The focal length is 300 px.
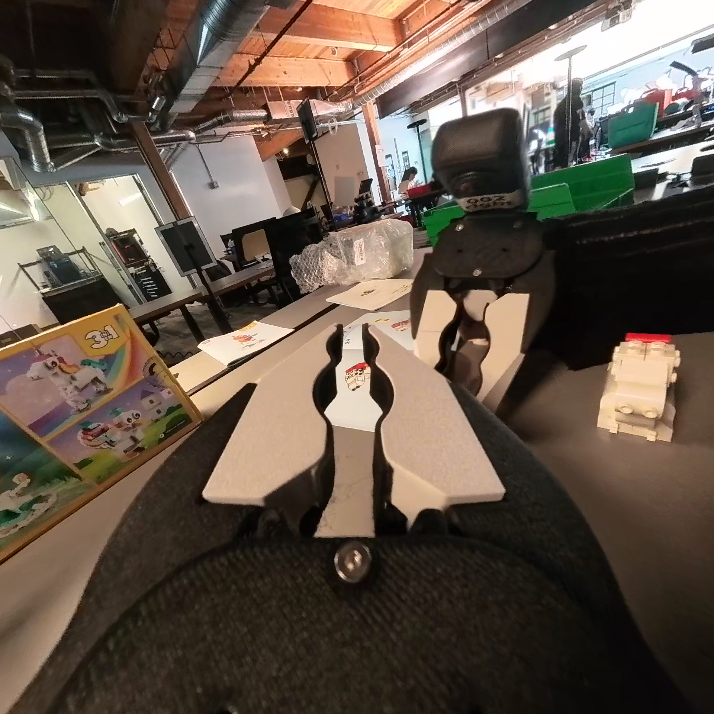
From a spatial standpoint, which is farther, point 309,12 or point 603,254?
point 309,12

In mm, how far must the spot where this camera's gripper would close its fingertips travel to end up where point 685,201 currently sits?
254

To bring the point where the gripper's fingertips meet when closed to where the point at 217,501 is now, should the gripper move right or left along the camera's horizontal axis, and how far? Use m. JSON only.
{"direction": "left", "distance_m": 0.029}

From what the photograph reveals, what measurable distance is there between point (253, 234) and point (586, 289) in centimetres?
272.2

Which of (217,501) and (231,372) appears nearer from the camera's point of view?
(217,501)

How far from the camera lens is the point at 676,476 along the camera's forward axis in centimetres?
15.1

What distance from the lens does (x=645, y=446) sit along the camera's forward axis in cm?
17.0

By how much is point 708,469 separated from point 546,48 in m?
7.317

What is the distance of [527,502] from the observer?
63mm

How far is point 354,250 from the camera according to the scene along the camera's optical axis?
0.634 metres

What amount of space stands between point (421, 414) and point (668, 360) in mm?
135

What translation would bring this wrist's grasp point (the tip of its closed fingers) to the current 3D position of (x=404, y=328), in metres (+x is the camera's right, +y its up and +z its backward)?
(0.060, 0.022, -0.230)

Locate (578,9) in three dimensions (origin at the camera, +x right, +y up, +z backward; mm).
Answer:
(3051, 4795, -4134)

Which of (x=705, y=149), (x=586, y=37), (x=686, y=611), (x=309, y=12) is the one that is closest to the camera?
(x=686, y=611)

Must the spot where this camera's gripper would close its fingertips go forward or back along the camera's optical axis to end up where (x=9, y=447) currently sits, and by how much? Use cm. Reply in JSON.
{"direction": "forward", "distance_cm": 7.6}

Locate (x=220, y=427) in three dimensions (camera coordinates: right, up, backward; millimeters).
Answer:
(-36, -19, -80)

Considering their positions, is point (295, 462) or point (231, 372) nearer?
point (295, 462)

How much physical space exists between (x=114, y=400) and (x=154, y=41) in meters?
4.563

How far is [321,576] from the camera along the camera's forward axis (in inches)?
1.90

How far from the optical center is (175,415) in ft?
1.021

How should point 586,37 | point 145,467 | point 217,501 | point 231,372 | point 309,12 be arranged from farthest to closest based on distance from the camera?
1. point 586,37
2. point 309,12
3. point 231,372
4. point 145,467
5. point 217,501

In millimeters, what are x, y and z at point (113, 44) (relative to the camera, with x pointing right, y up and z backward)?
(-2558, 3280, -3144)

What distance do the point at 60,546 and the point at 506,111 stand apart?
1.335 feet

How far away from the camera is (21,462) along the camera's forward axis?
0.766 ft

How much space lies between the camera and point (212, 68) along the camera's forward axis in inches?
128.48

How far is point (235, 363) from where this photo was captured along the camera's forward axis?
0.465m

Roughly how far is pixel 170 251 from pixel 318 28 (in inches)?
184.71
